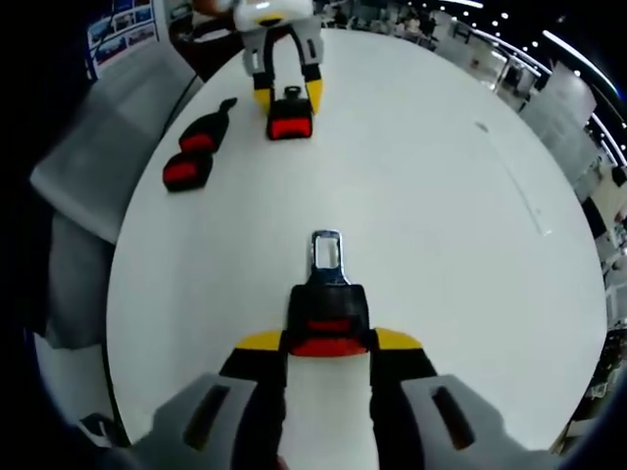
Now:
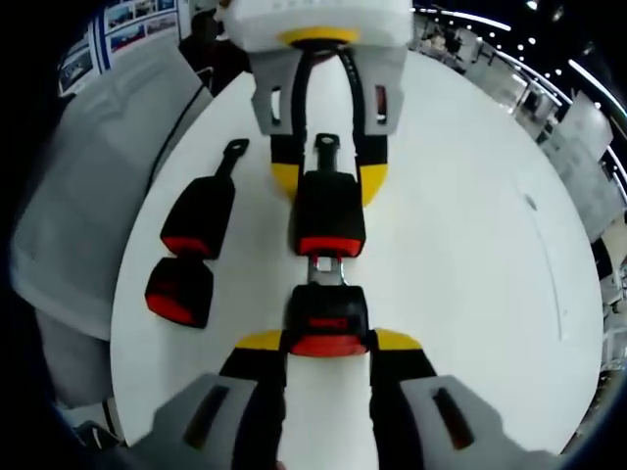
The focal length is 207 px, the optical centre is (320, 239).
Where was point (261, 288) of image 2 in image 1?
[246, 162]
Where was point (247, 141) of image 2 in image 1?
[235, 99]
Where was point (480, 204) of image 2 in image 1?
[420, 118]
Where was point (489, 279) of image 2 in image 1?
[431, 158]
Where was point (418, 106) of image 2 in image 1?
[371, 68]
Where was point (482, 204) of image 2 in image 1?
[422, 118]
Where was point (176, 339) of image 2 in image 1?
[180, 208]
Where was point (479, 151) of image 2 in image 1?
[426, 93]
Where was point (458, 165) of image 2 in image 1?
[401, 99]
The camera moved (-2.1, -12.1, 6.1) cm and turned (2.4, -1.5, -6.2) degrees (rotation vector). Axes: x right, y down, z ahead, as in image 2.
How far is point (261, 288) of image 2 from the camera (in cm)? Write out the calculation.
Match in image 1: (246, 162)
Lens distortion: too large to triangulate
Depth ≈ 15.0 cm
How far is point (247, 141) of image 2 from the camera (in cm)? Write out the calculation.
Match in image 1: (235, 99)
Lens distortion: too large to triangulate
Depth ≈ 22.4 cm
